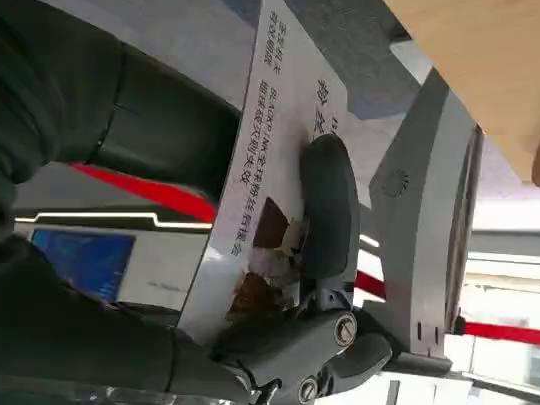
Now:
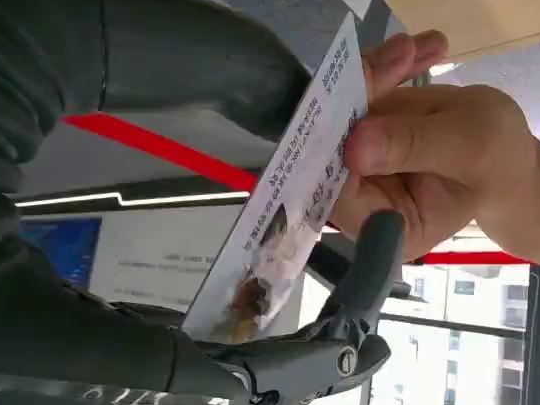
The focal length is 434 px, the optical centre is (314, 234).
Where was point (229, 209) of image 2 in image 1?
hidden
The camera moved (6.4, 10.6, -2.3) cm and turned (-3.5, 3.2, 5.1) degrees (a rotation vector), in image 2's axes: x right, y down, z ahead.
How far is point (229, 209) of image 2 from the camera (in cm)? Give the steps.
In image 1: hidden, so can't triangulate
Depth ~ 417.4 cm
